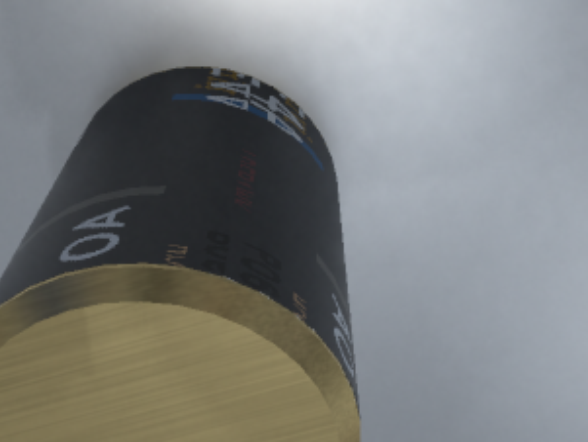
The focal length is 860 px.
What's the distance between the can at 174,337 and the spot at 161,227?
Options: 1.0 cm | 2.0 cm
2.0 cm
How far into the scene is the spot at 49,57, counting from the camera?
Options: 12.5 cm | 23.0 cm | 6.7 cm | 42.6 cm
23.0 cm
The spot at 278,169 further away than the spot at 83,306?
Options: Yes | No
Yes
